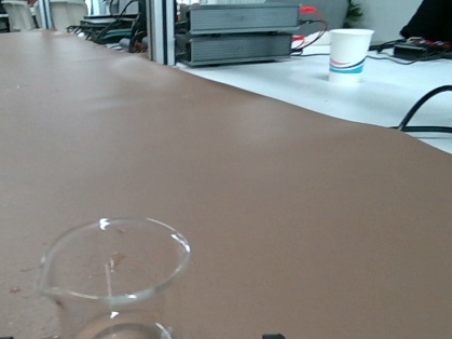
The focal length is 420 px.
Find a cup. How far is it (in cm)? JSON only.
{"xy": [112, 272], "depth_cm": 23.4}
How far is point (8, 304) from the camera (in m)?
0.21
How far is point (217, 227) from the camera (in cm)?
27.5
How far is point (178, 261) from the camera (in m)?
0.24
